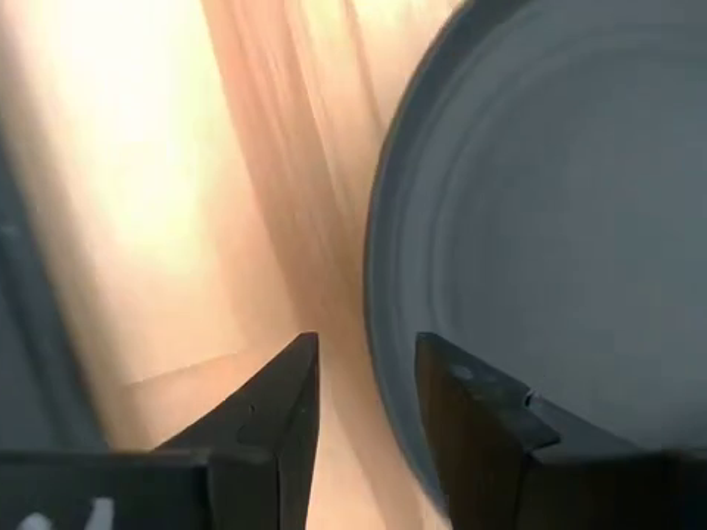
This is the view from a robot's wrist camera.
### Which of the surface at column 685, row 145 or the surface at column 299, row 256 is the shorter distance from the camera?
the surface at column 299, row 256

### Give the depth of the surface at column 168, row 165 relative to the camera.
16.7cm

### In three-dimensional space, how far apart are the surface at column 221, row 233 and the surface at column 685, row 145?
20.0cm

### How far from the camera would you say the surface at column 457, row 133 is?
18.5cm

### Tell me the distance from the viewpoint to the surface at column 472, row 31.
18.0cm

